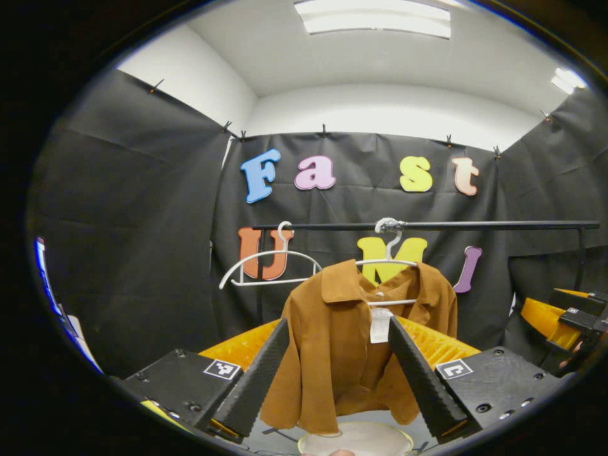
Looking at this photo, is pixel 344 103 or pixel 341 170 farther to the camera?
pixel 344 103

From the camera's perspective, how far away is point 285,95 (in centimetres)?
223.1

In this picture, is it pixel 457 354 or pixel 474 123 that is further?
pixel 474 123

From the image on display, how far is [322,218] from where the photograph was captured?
0.975 meters

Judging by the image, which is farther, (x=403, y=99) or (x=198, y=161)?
(x=403, y=99)

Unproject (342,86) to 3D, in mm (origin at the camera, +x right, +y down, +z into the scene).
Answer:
(385, -2100, 1993)

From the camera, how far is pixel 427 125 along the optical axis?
143.0cm

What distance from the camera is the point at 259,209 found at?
3.616 feet

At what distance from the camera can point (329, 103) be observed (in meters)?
1.980

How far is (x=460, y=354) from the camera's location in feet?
0.202

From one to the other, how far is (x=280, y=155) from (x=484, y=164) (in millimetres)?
1203

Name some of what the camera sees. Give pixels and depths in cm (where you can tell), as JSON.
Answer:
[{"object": "black rail", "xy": [476, 224], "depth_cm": 23.5}, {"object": "empty white hanger", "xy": [266, 265]}, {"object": "brown collared shirt", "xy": [336, 355], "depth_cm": 30.6}, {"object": "hamper", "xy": [356, 437]}]

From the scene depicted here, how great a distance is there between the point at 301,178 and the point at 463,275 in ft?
3.254

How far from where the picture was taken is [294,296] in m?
0.324

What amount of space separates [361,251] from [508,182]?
3.147ft

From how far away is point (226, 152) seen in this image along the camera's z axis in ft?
4.178

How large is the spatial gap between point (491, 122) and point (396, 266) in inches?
77.01

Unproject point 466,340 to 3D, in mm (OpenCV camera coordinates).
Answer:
(743, 630, 587)
